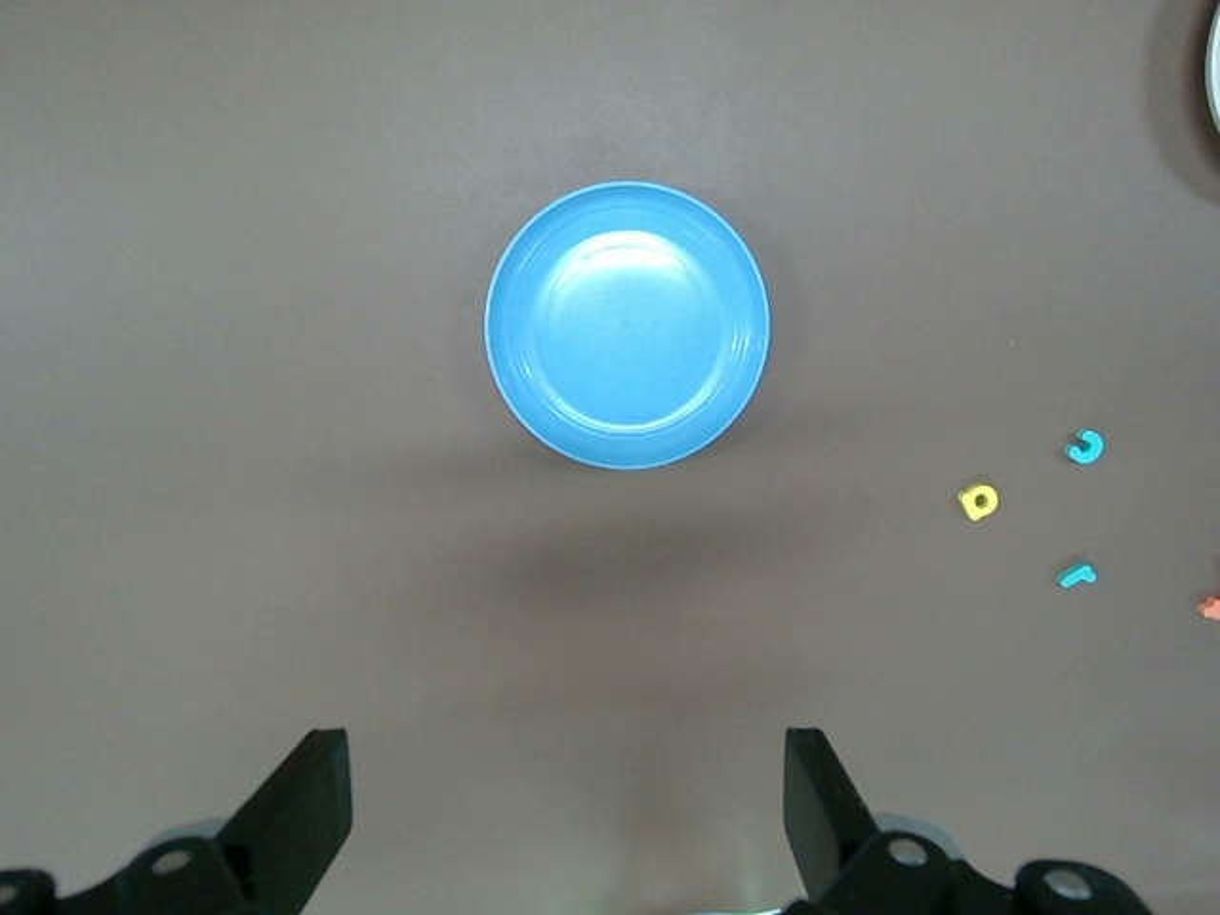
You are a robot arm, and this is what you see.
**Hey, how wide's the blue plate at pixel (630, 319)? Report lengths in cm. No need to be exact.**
20

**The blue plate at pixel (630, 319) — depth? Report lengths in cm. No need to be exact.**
53

